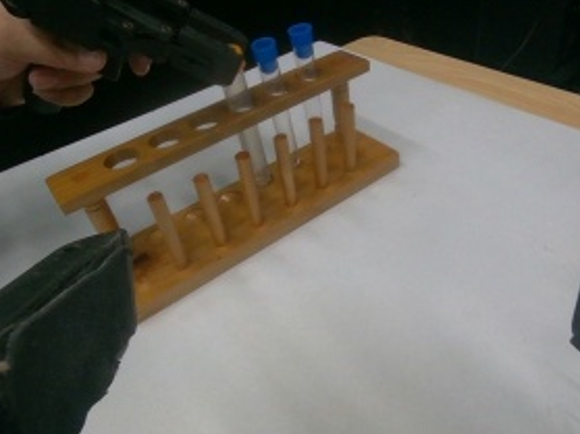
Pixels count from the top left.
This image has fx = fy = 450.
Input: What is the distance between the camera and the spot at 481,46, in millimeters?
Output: 1447
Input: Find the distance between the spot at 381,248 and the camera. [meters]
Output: 0.313
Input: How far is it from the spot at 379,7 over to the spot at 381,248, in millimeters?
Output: 1452
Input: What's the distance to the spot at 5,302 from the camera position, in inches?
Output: 2.6
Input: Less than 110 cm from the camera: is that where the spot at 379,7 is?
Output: No
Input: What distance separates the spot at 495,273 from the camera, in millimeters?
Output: 282
